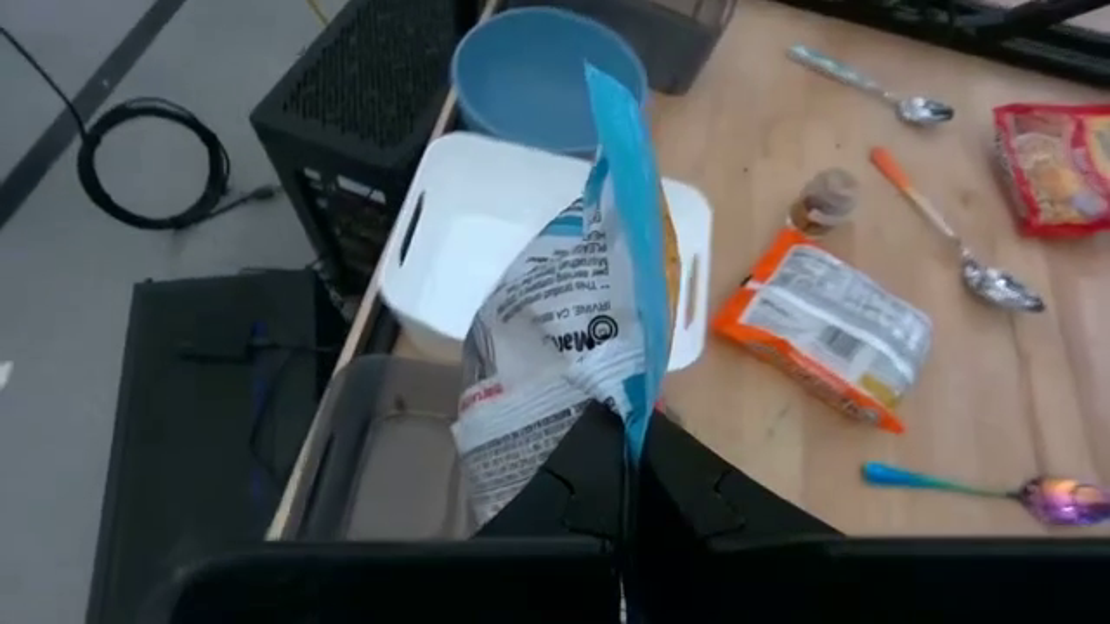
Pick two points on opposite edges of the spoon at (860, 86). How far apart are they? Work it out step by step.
Real span ~ 16.3 cm
Opposite edges: (791, 58), (944, 120)
Span in the image = sqrt((944 - 791)**2 + (120 - 58)**2) = 165 px
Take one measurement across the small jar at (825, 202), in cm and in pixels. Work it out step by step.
Real span ~ 4.1 cm
Opposite edges: (803, 188), (847, 216)
Span in the image = sqrt((847 - 803)**2 + (216 - 188)**2) = 52 px
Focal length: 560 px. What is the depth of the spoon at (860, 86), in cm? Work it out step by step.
Distance = focal length * real span / span in the image = 560 * 16.3 / 165 = 55.3 cm
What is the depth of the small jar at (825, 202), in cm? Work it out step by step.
Distance = focal length * real span / span in the image = 560 * 4.1 / 52 = 44.2 cm
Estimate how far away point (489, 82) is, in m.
0.46
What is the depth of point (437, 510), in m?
0.35
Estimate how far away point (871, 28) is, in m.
0.63
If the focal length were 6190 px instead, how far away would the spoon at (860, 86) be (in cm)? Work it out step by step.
Distance = focal length * real span / span in the image = 6190 * 16.3 / 165 = 611.5 cm
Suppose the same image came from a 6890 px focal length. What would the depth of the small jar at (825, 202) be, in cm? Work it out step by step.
Distance = focal length * real span / span in the image = 6890 * 4.1 / 52 = 543.2 cm
